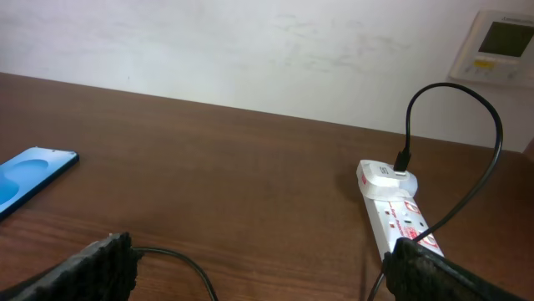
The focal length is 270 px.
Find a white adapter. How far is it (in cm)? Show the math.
Position in the image: (388, 187)
Endpoints: (367, 211), (412, 197)
Size in pixels = sqrt((412 - 367)**2 + (211 - 197)**2) = 47 px
Physical size ~ 6.5 cm
Depth = focal length * physical size / size in pixels = 270 * 6.5 / 47 = 37.3 cm
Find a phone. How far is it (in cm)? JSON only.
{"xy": [32, 170], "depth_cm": 35.0}
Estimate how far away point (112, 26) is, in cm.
56.4
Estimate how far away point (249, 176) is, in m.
0.412
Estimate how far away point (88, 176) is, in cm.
36.5
